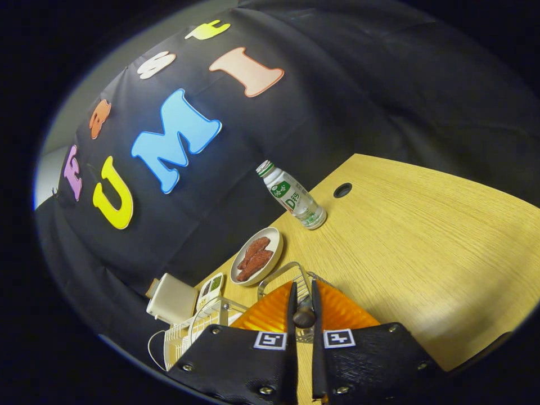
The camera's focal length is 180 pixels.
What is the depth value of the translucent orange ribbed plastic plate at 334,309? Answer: roughly 8.7cm
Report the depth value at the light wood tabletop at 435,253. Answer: roughly 14.5cm
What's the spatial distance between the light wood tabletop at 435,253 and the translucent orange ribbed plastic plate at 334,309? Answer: roughly 16.8cm
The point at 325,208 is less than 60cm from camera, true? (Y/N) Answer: Y
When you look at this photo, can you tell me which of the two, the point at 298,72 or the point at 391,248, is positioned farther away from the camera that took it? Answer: the point at 298,72
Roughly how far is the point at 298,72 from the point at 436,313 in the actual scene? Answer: roughly 76.9cm
